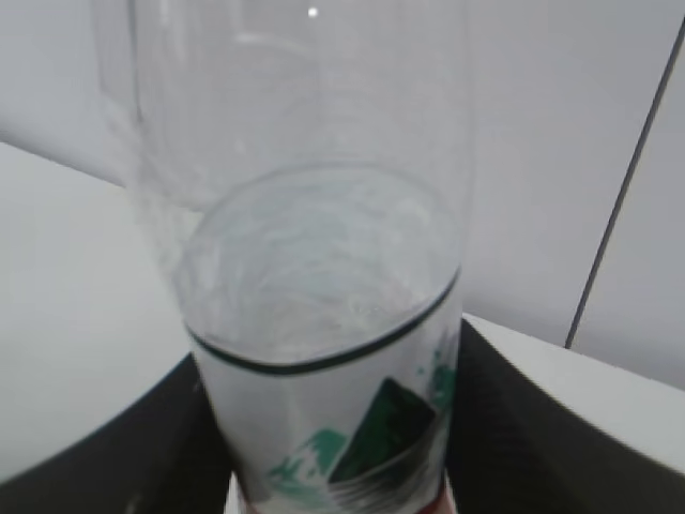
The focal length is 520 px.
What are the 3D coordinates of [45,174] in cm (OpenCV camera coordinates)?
(-29.7, -6.3, 52.4)

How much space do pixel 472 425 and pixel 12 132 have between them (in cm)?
64.9

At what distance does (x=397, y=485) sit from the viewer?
0.296 ft

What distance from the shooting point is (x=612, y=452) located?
69 mm

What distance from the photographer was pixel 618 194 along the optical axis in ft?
1.057

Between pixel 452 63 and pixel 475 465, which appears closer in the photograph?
pixel 475 465

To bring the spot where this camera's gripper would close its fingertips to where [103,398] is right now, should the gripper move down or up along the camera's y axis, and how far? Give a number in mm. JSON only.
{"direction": "down", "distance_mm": 60}

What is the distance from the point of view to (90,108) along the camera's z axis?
514 millimetres

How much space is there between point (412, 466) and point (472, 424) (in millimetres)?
13

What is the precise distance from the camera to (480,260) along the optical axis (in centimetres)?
38.0

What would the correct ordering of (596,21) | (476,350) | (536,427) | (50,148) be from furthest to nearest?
1. (50,148)
2. (596,21)
3. (476,350)
4. (536,427)

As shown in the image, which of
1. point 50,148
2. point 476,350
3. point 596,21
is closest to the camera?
point 476,350

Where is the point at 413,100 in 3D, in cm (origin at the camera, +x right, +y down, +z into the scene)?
(4.5, -9.0, 34.4)

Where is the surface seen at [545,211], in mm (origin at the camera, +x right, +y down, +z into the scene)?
(131, -17, 346)

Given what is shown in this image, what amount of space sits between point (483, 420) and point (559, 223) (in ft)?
0.939

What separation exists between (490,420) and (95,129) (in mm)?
531

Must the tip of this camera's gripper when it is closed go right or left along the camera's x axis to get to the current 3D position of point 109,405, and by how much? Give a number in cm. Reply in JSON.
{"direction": "left", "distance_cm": 12.2}

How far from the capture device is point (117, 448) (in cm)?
7.2

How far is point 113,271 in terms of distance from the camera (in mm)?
388

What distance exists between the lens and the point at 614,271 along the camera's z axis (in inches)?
13.39

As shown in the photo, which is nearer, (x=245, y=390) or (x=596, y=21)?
(x=245, y=390)

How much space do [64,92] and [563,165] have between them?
1.527 ft

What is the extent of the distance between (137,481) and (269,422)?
2.3 cm

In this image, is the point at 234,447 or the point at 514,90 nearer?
the point at 234,447

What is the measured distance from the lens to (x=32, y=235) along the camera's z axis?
42.1 cm

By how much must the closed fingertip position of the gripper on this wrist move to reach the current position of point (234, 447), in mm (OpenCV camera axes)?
(-18, 11, -29)

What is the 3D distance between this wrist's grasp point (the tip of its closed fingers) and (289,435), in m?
0.040
